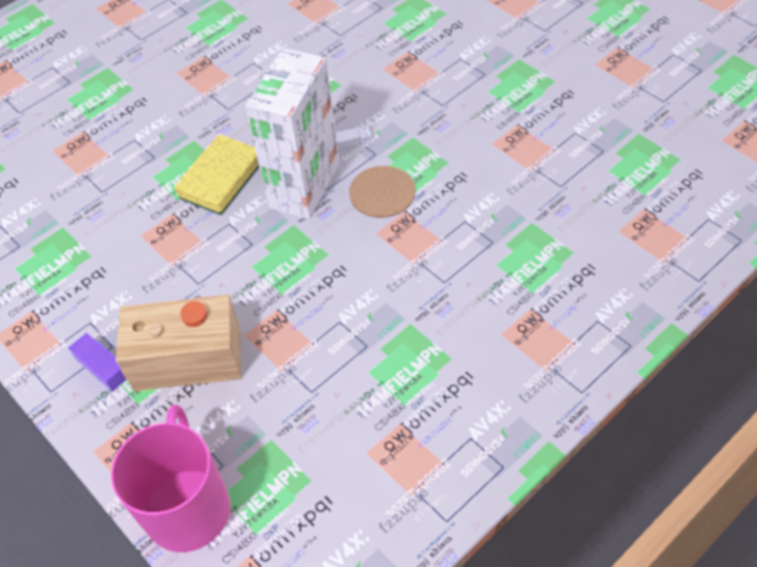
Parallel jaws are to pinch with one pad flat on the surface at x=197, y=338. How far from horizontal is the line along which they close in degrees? Around 90°.
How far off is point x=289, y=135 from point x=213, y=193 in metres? Around 0.170 m.
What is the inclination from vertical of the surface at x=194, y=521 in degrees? Around 1°.
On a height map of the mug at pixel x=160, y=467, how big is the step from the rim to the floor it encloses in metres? Around 0.109 m.
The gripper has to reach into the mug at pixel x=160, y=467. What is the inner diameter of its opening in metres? Around 0.090 m.
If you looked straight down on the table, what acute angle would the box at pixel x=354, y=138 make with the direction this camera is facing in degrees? Around 80°.
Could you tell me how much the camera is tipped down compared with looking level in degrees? Around 54°.
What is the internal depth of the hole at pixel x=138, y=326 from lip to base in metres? Around 0.009 m.
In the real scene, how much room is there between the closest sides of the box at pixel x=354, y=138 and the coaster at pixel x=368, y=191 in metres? Around 0.049 m.
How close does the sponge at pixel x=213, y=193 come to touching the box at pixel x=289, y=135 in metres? Around 0.041 m.
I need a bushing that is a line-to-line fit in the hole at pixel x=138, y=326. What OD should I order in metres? Around 0.014 m.
